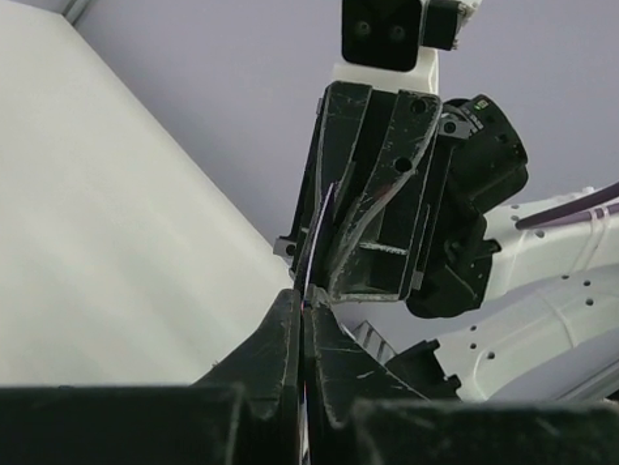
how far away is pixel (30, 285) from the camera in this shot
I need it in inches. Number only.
15.8

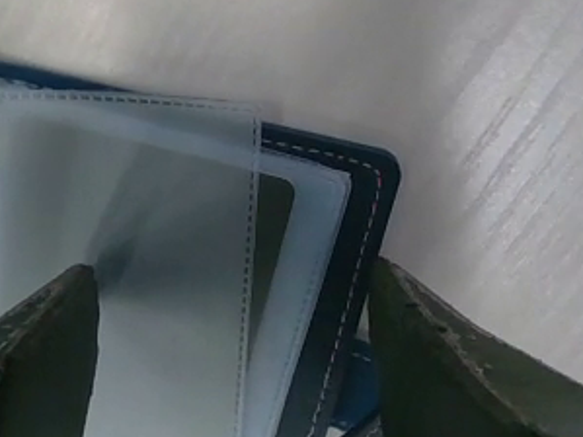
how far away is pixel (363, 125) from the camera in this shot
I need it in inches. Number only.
5.6

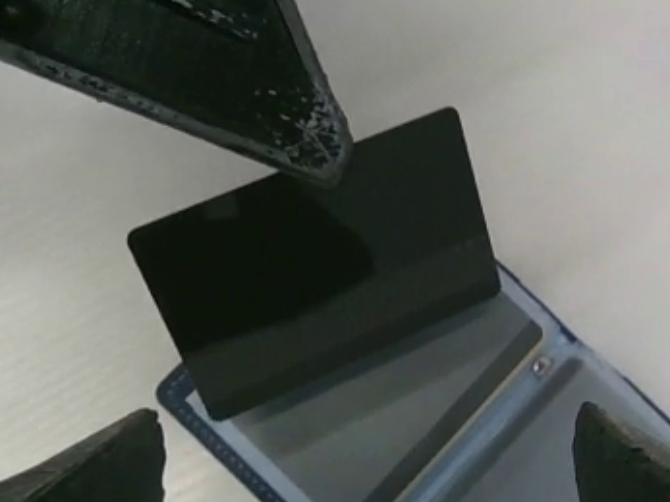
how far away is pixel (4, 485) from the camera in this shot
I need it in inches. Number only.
4.0

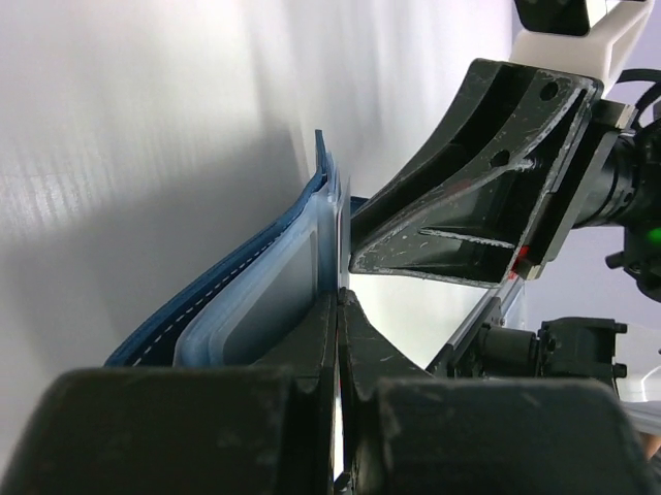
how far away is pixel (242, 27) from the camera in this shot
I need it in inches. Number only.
7.1

